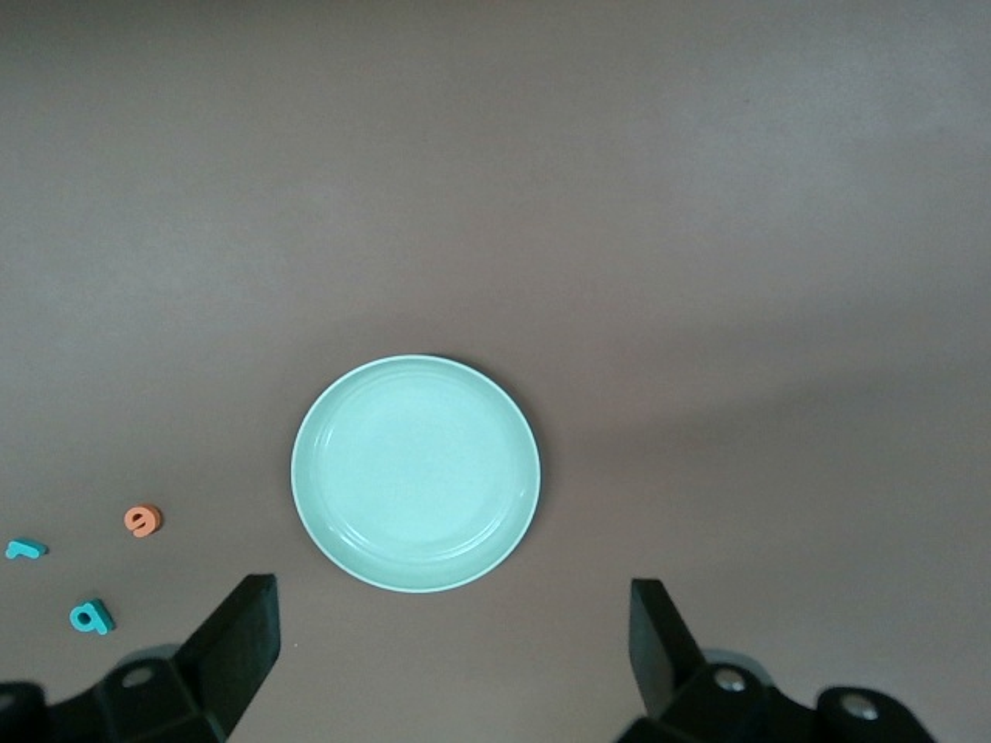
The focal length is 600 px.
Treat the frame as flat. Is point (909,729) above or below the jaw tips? below
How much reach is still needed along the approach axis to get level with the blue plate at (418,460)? 12.9 inches
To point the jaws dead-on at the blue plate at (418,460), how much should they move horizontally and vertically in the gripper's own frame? 2.1 inches to the left; 2.0 inches down
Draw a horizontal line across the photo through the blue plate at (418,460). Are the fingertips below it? yes
